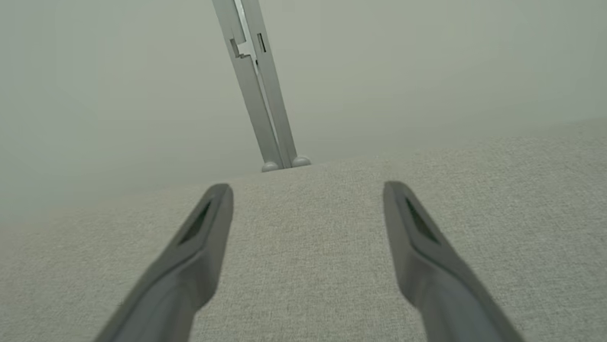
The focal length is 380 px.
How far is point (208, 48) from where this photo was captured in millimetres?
711

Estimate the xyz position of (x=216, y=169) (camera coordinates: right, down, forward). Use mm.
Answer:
(-194, -3, 840)

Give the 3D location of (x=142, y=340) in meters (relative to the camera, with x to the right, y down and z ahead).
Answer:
(-0.028, 0.029, 0.064)

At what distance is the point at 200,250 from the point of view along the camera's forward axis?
0.09m

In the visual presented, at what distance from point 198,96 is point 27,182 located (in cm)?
52.0

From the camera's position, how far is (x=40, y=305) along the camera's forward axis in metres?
0.34

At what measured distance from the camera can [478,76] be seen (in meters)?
0.70

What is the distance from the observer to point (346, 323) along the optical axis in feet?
0.84

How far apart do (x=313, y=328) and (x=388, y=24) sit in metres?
0.56

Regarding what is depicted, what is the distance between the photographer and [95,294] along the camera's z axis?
1.104 ft

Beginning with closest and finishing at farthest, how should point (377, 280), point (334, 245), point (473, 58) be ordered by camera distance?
point (377, 280) → point (334, 245) → point (473, 58)

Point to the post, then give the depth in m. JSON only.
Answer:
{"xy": [248, 43], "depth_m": 0.702}

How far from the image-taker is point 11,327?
32.4 cm

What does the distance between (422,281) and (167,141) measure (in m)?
0.81

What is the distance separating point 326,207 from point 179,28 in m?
0.51

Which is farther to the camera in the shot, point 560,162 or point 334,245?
point 560,162

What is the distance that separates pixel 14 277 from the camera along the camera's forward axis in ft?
1.29

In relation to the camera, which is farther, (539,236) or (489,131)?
(489,131)
